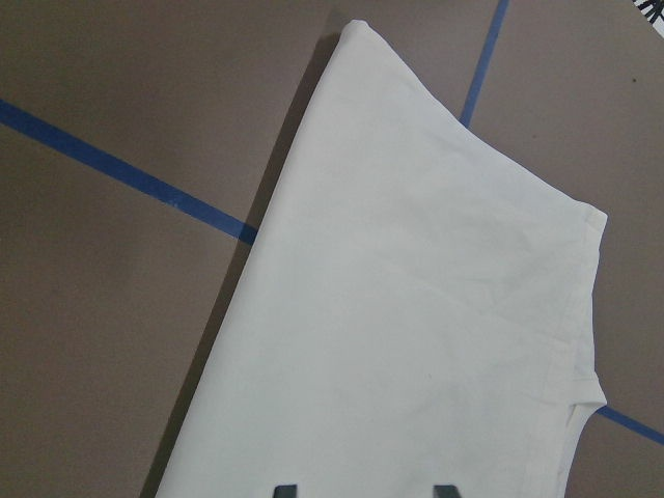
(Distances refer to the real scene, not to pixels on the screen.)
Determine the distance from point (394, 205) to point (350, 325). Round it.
9 centimetres
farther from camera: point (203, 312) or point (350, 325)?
point (350, 325)
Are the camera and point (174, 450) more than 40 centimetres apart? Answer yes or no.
no
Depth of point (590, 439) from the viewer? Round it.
42 centimetres
